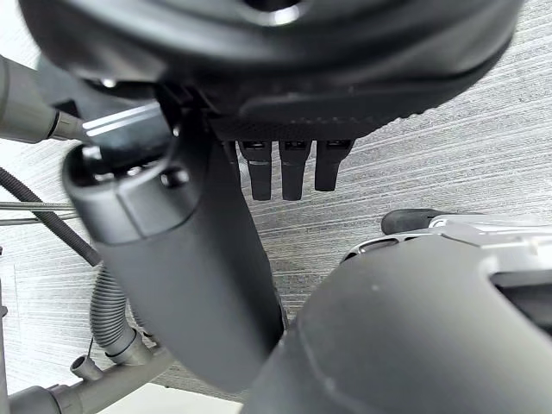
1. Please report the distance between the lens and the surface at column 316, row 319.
9.7 cm
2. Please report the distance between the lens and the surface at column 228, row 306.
6.6 cm
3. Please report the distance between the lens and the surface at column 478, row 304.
9.1 cm
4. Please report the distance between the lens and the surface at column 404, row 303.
10.6 cm
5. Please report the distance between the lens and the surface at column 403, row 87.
5.2 cm
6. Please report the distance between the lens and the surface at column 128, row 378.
39.7 cm
